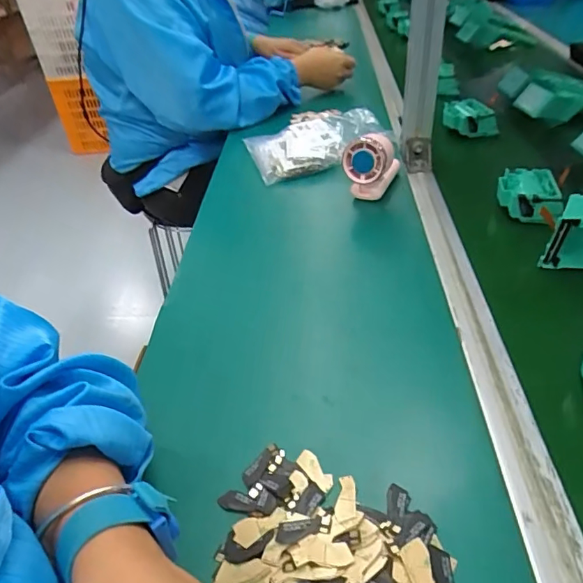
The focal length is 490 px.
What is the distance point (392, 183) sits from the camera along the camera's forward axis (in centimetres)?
72.0

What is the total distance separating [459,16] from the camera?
62.35 inches

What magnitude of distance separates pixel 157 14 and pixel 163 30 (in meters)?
0.03

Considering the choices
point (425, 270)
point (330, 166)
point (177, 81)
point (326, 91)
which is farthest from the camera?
point (326, 91)

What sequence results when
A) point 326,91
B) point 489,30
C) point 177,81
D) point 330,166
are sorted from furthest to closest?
point 489,30 > point 326,91 > point 177,81 > point 330,166

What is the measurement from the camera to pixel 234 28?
1013 mm

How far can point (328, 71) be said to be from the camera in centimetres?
101.9

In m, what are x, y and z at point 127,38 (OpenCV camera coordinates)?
(-0.289, -0.445, 0.854)

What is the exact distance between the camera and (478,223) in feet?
2.17

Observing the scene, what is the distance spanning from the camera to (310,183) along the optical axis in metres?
0.74

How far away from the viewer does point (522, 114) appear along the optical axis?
2.760 feet

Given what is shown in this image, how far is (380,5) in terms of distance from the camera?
1.94 meters

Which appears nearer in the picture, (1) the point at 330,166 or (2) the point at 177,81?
(1) the point at 330,166

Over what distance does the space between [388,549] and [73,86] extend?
256.1 cm

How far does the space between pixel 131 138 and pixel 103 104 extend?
0.275 feet

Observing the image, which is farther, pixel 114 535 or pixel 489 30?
pixel 489 30

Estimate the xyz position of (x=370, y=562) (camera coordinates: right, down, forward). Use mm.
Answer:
(48, 166, 297)

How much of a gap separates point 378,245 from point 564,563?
0.43 metres

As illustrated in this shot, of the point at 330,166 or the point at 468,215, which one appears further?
the point at 330,166

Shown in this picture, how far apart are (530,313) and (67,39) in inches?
97.53

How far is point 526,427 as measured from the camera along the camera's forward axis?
0.38m

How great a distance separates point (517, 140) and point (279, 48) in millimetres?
605

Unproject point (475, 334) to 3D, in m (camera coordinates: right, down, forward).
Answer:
(0.171, 0.040, 0.453)
